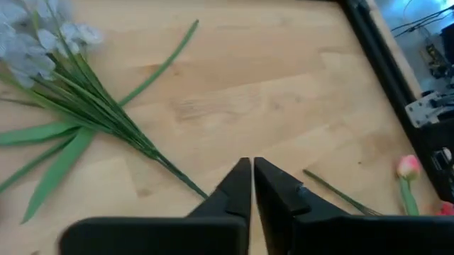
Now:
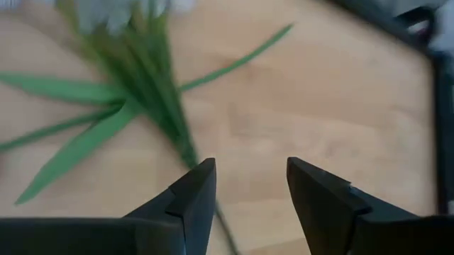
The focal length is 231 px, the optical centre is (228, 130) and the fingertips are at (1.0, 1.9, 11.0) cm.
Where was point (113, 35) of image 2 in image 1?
[48, 81]
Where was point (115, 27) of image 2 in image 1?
[48, 75]
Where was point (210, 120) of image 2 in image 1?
[155, 117]
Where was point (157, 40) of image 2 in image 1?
[84, 72]
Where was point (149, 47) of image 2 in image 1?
[81, 80]
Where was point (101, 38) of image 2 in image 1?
[42, 86]
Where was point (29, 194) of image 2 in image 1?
[28, 215]
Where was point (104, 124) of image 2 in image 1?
[69, 147]
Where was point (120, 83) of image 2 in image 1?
[71, 114]
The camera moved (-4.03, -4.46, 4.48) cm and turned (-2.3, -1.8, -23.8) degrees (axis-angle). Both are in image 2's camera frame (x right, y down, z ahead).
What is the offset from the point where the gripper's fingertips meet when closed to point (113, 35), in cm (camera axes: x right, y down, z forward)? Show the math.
Same point in image 1: (48, 81)
Lens distortion: small
With the camera's turn undone = (48, 81) rotated by (2.3, 1.8, 23.8) degrees = (93, 6)
Disparity in y = 6 - 35 = -29 px
Pixels from centre = 6 - 130 = -124 px
Depth = (focal length * move down - pixels from centre * move ahead) / disparity = (231 * (-4.46) - (-124) * 4.48) / (-29) = (-1030.26 - (-555.52)) / (-29) = -474.74 / (-29) = 16.4 cm
Right of the camera ~ -8.4 cm
Down from the camera ~ -6.8 cm
From the fingertips = (right, down, depth) - fingertips = (-8.4, -6.8, 16.4) - (1.0, 1.9, 11.0) = (-9.4, -8.7, 5.4) cm
Between the fingers? no
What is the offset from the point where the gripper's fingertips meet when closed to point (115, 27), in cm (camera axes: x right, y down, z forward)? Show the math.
Same point in image 1: (48, 75)
Lens distortion: small
With the camera's turn undone = (48, 75) rotated by (2.3, 1.8, 23.8) degrees = (95, 0)
Disparity in y = 0 - 27 = -27 px
Pixels from centre = 0 - 130 = -130 px
Depth = (focal length * move down - pixels from centre * move ahead) / disparity = (231 * (-4.46) - (-130) * 4.48) / (-27) = (-1030.26 - (-582.4)) / (-27) = -447.86 / (-27) = 16.6 cm
Right of the camera = (x - centre x) * depth / focal length = (115 - 228) * 16.6 / 231 = -8.1 cm
Down from the camera = (y - centre y) * depth / focal length = (27 - 130) * 16.6 / 231 = -7.4 cm
From the fingertips = (right, down, depth) - fingertips = (-8.1, -7.4, 16.6) - (1.0, 1.9, 11.0) = (-9.1, -9.3, 5.6) cm
Between the fingers? no
